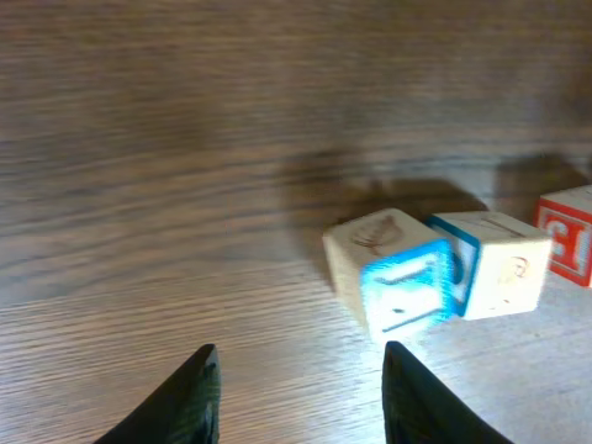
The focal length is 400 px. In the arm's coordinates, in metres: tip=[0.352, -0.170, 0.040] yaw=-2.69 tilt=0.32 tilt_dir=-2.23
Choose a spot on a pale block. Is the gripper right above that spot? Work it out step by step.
Pale block: pixel (502, 247)
Going straight down, the gripper lands at: (260, 274)
Gap right in the picture ≈ 0.073 m
Gap up in the picture ≈ 0.016 m
Picture right, in the arm's axes = (cos(yaw), sin(yaw)) = (cos(-2.69), sin(-2.69)) = (-0.900, -0.436)
Picture up, in the arm's axes = (-sin(yaw), cos(yaw)) = (0.436, -0.900)
Move = gap right * picture right + gap up * picture up = 0.073 * (-0.900, -0.436) + 0.016 * (0.436, -0.900) = (-0.059, -0.046) m
Target = tip + move = (0.352, -0.170) + (-0.059, -0.046) = (0.293, -0.216) m
Length of the move = sqrt((-0.059)^2 + (-0.046)^2) = 0.075 m
Lined up (within 0.02 m)? 0.075 >= 0.02, so no
